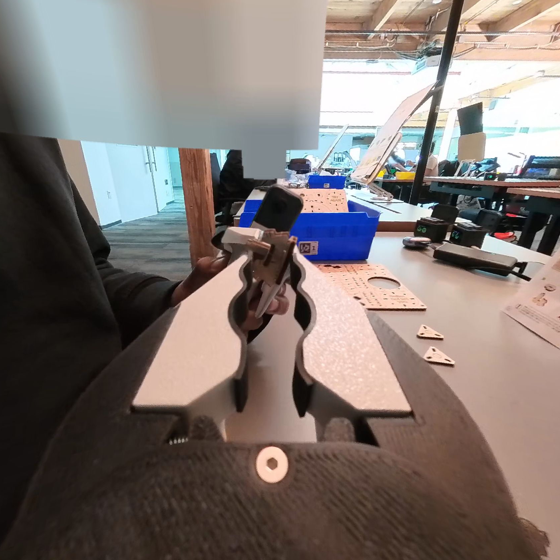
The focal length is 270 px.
Tell me: point 506,250 or point 96,381, which is nearer the camera? Answer: Point 96,381
Please estimate how far point 402,335 lies from point 65,341. Answer: ~346 mm
Give the depth of point 65,341 relative to the camera. Answer: ~222 mm
Depth of point 338,296 from the viewer? Answer: ~100 mm
More than 800 mm between the camera and point 402,335? Answer: No
